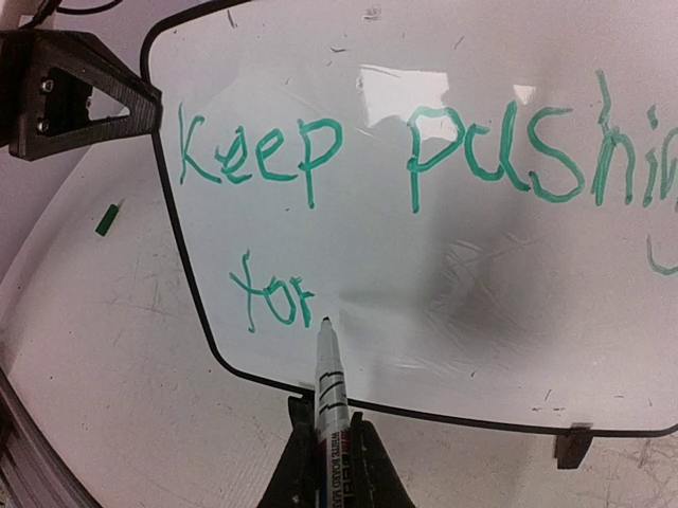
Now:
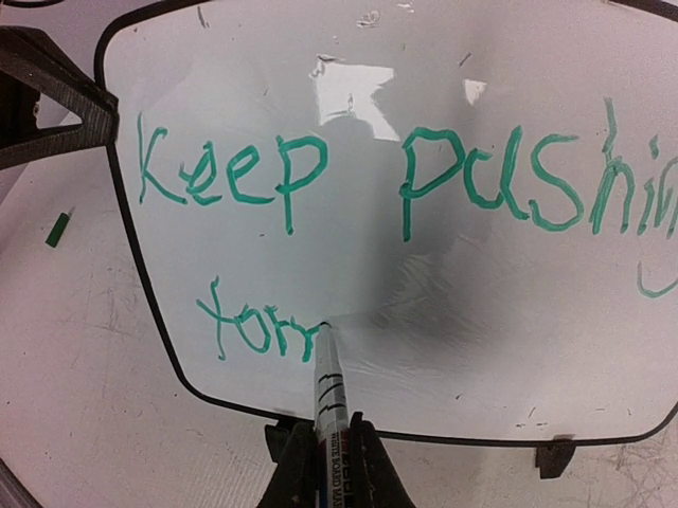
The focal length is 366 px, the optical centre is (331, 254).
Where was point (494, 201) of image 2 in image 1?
[495, 173]
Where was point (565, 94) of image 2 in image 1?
[556, 69]
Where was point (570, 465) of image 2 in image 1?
[588, 456]
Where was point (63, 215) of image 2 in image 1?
[112, 206]
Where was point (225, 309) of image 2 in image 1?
[254, 281]
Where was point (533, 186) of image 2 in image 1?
[532, 158]
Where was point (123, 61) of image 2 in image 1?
[165, 59]
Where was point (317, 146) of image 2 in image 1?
[333, 127]
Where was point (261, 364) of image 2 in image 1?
[287, 336]
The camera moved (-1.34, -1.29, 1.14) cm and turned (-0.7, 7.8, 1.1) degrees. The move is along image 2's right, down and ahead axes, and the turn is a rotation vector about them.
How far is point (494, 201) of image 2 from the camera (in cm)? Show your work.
Same point in image 1: (495, 173)
Lens distortion: too large to triangulate
Depth: about 11.1 cm
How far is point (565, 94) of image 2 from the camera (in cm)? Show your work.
Same point in image 1: (556, 69)
Lens distortion: too large to triangulate
Depth: about 8.8 cm
